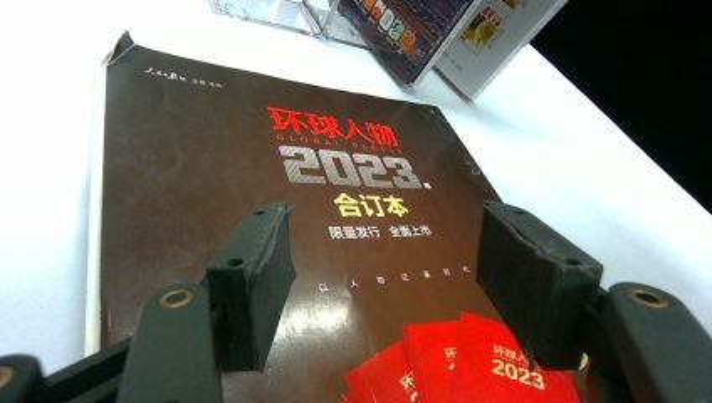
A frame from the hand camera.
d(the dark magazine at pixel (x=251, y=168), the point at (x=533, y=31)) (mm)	253
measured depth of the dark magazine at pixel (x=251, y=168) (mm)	153
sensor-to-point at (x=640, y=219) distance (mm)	336
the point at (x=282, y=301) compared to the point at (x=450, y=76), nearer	point at (x=282, y=301)
